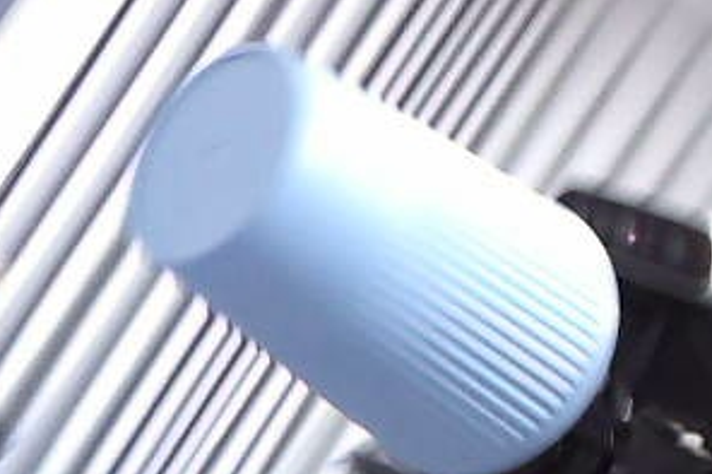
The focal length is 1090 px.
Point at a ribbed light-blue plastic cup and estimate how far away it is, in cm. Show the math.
Pixel: (412, 280)
Endpoints: (182, 87), (577, 413)
Apparent span = sqrt((577 - 182)^2 + (413 - 87)^2) = 512 px
Real span: about 16.1 cm
Depth = focal length * real span / apparent span = 1090 * 16.1 / 512 = 34.3 cm
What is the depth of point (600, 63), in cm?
314.5
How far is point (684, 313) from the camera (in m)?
0.42
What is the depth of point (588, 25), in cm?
312.5
